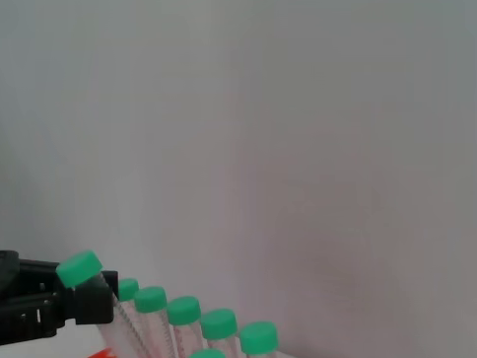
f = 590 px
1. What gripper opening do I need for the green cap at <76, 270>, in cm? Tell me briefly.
Edge to edge, the green cap at <76, 270> spans 1.5 cm.
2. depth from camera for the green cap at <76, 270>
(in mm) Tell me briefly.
The distance between the lens and the green cap at <76, 270> is 340 mm.
